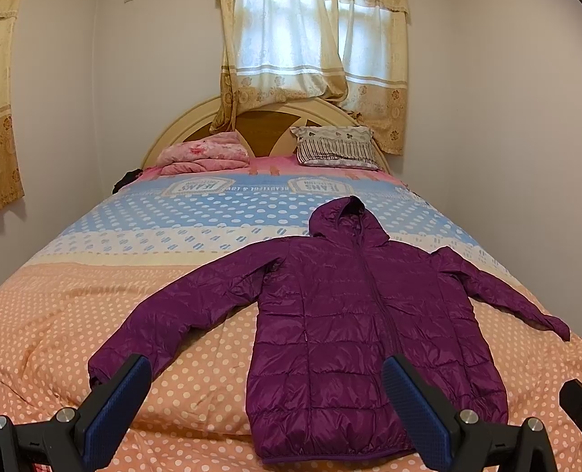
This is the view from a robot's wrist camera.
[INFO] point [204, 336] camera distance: 43.2 centimeters
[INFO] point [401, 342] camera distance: 40.2 centimeters
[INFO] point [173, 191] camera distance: 120.2 centimeters
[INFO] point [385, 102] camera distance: 189.4 centimeters
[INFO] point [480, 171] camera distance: 167.5 centimeters
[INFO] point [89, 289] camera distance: 49.2 centimeters
